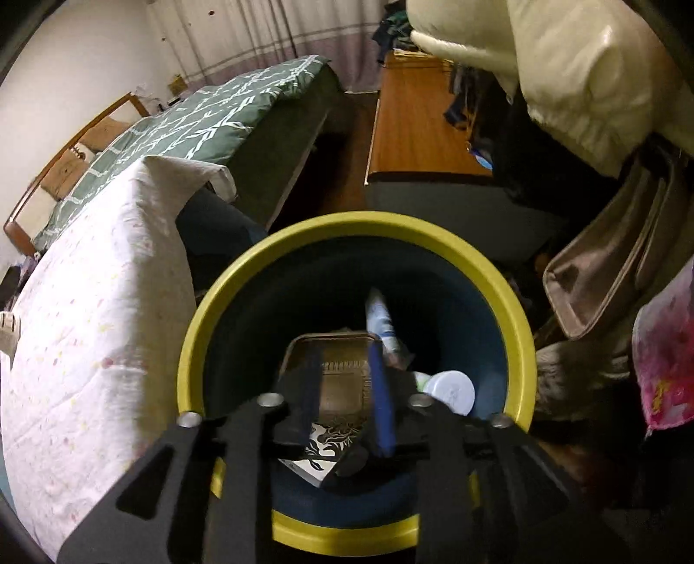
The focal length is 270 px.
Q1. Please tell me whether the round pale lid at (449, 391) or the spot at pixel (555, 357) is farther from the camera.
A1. spot at pixel (555, 357)

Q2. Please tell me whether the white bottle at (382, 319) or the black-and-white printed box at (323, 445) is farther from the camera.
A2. white bottle

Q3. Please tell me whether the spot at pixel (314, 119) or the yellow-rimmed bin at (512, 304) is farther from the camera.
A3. spot at pixel (314, 119)

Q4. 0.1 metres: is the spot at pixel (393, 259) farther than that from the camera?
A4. yes

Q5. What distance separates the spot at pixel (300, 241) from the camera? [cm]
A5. 21.3

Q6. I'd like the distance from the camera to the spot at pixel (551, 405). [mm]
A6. 247

